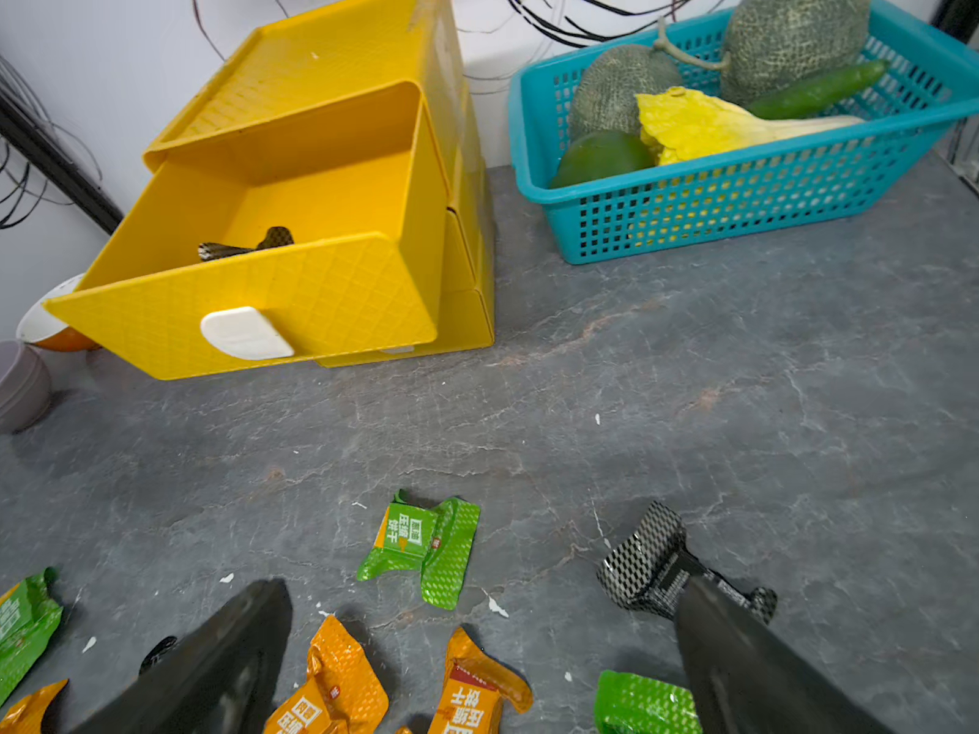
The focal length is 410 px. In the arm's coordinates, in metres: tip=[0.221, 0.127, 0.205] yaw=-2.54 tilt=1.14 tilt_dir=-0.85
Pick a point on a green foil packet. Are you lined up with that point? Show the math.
Green foil packet: pixel (643, 701)
Where the gripper would land if it went straight down: (570, 666)
Offset right in the picture ≈ 0.038 m
Offset up in the picture ≈ -0.016 m
Picture right, in the arm's axes = (cos(yaw), sin(yaw)) = (cos(-2.54), sin(-2.54)) = (-0.824, -0.566)
Picture up, in the arm's axes = (-sin(yaw), cos(yaw)) = (0.566, -0.824)
Move = offset right · picture right + offset up · picture up = 0.038 · (-0.824, -0.566) + (-0.016) · (0.566, -0.824) = (-0.040, -0.008) m
Goal = tip + move = (0.221, 0.127) + (-0.040, -0.008) = (0.181, 0.119) m
Length of the move = √((-0.040)² + (-0.008)²) = 0.041 m
Lined up (within 0.02 m)? 0.041 ≥ 0.02, so no
